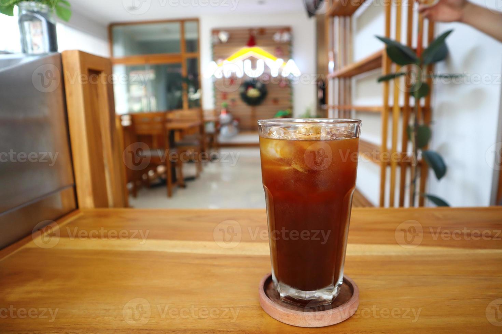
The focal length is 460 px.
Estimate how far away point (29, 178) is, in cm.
62.1
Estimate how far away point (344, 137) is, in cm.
41.7
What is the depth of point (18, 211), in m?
0.60
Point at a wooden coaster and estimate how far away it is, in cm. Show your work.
Pixel: (308, 312)
Endpoints: (259, 303), (357, 307)
Apparent size = √((357 - 259)² + (307 - 303)²) = 98 px
True size ≈ 8.7 cm
Depth = focal length · true size / apparent size = 460 · 8.7 / 98 = 40.8 cm
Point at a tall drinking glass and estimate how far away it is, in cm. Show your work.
Pixel: (307, 202)
Endpoints: (306, 305), (309, 120)
Apparent size = √((309 - 306)² + (305 - 120)²) = 185 px
True size ≈ 17.3 cm
Depth = focal length · true size / apparent size = 460 · 17.3 / 185 = 43.0 cm
